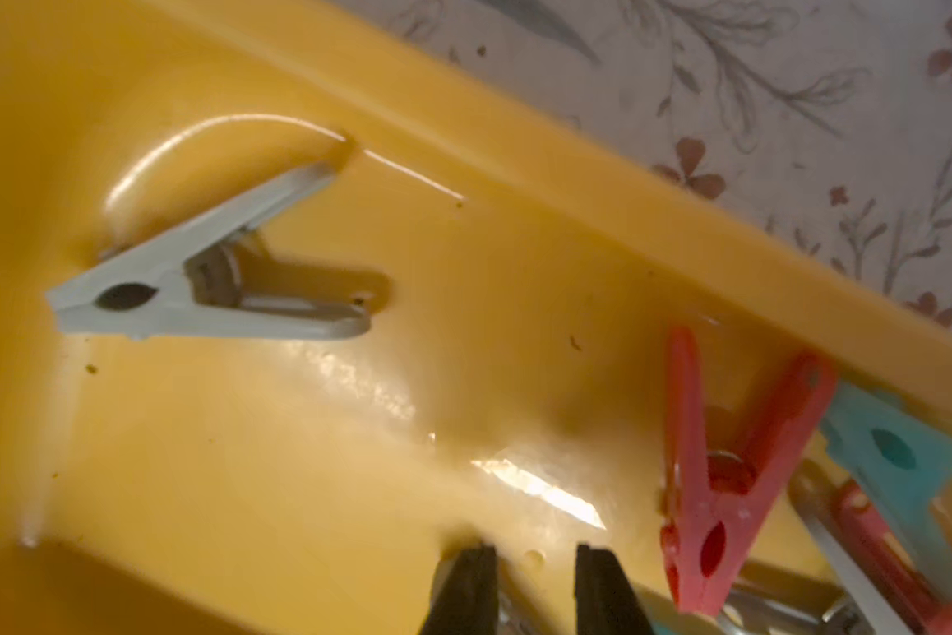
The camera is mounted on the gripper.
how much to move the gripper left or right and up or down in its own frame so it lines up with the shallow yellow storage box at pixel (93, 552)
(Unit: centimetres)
Move the gripper 10.2 cm to the left and 2.3 cm down.
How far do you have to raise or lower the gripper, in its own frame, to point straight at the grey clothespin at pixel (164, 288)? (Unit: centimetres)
For the arm to point straight at the grey clothespin at pixel (164, 288), its up/down shift in the gripper frame is 4.0 cm up.
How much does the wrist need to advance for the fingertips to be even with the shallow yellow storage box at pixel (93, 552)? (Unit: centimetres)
2.3 cm along the approach axis.
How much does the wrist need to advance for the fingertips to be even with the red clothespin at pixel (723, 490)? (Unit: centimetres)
1.8 cm along the approach axis.
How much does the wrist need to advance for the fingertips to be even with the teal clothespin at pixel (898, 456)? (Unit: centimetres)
2.0 cm along the approach axis.
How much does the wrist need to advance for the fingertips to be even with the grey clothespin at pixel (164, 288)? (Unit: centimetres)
2.5 cm along the approach axis.
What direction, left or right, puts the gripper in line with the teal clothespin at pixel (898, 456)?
Hmm, right.
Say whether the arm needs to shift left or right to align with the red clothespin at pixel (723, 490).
Right, that's it.
